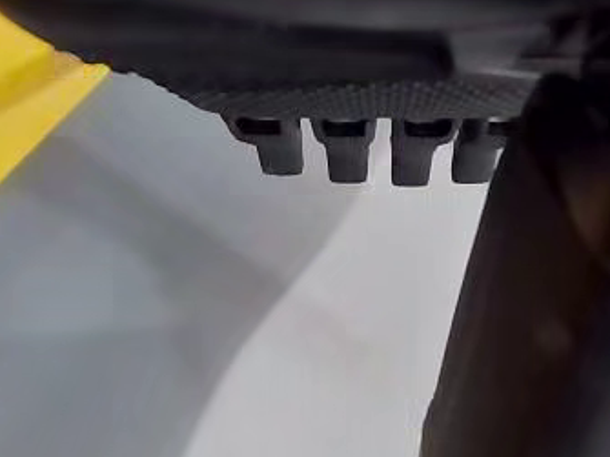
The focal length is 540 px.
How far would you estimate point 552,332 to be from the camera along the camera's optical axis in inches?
1.91

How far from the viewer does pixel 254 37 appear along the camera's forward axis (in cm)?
5.5

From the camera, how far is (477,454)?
0.196 feet

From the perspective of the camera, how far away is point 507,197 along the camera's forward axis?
5.6cm

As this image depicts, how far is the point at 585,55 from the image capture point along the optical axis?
50mm

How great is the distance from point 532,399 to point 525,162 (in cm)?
2.4

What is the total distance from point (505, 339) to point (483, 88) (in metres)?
0.029

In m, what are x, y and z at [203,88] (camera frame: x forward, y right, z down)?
(0.072, -0.013, -0.017)

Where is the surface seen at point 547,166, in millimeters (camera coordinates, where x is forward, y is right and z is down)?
(50, 23, -6)

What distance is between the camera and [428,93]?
0.070m

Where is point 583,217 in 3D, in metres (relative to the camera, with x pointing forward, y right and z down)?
(0.045, 0.024, -0.001)

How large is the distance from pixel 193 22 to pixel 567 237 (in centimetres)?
4.0

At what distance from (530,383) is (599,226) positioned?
0.018 m

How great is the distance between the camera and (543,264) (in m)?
0.050

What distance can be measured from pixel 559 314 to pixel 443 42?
2.8 centimetres

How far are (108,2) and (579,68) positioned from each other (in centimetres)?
4.5

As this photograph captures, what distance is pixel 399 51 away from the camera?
0.056m

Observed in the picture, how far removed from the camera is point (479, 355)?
59 millimetres
